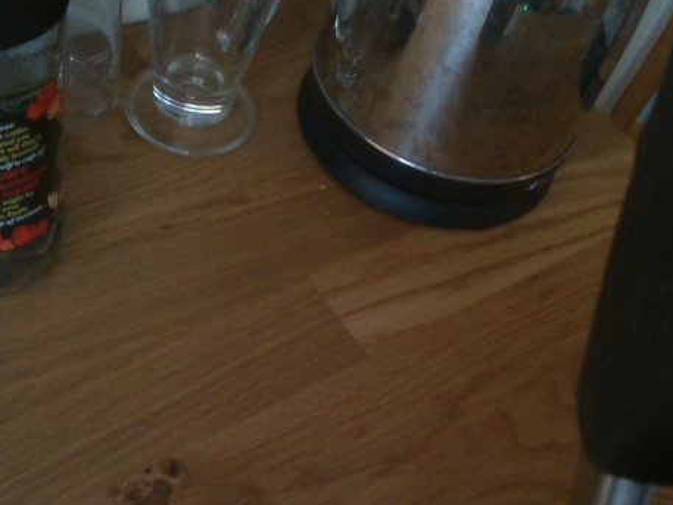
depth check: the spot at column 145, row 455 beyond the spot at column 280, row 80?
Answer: nope
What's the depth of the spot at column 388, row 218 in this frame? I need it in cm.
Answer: about 48.6 centimetres
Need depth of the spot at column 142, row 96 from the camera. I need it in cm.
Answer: about 49.2 centimetres
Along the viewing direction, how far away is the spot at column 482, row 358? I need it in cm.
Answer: about 44.5 centimetres
